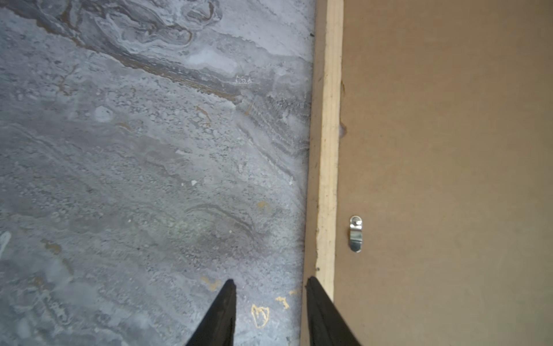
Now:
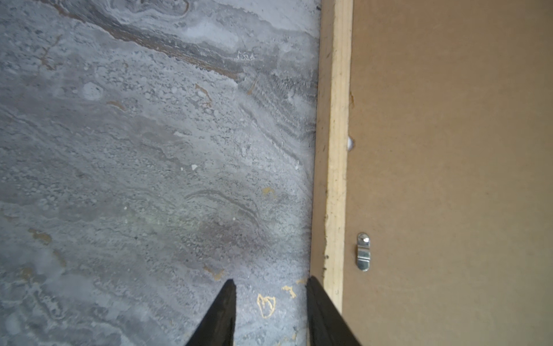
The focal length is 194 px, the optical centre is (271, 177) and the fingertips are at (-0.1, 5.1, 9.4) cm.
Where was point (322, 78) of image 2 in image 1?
[315, 99]
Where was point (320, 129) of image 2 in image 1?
[313, 144]
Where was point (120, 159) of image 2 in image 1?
[126, 175]
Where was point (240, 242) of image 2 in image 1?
[235, 254]
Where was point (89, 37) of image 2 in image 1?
[101, 65]
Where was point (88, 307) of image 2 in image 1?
[92, 314]
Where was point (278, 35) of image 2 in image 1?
[274, 60]
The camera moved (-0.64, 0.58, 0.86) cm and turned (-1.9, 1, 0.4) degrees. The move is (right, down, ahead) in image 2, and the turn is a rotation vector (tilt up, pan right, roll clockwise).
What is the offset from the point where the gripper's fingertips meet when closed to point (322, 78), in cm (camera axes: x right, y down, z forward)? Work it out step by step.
In image 1: (315, 99)
Lens distortion: small
With the camera's turn undone = (315, 99) rotated by (1.9, -1, -0.4) degrees = (311, 91)
Disparity in y = 91 - 78 = 13 px
Pixels from centre = 91 - 177 = -86 px
Depth = (focal length × move down - pixels from centre × move ahead) / disparity = (194 × 0.58 - (-86) × 0.86) / 13 = (112.52 - (-73.96)) / 13 = 186.48 / 13 = 14.3 cm
Right of the camera ≈ 3.8 cm
Down from the camera ≈ -6.8 cm
From the fingertips = (right, down, depth) - fingertips = (3.8, -6.8, 14.3) - (-0.1, 5.1, 9.4) = (3.9, -11.9, 4.9) cm
Between the fingers? no
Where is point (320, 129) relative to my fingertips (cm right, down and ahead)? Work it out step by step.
In image 1: (313, 144)
Lens distortion: small
With the camera's turn undone = (313, 144) rotated by (1.9, -1, -0.4) degrees = (309, 137)
Disparity in x = 309 - 320 = -11 px
Pixels from centre = 309 - 271 = 38 px
Depth = (focal length × move right - pixels from centre × move ahead) / disparity = (194 × (-0.64) - 38 × 0.86) / (-11) = (-124.16 - 32.68) / (-11) = -156.84 / (-11) = 14.3 cm
Right of the camera ≈ 3.6 cm
Down from the camera ≈ -3.3 cm
From the fingertips = (right, down, depth) - fingertips = (3.6, -3.3, 14.3) - (-0.1, 5.1, 9.4) = (3.7, -8.4, 4.9) cm
Between the fingers? no
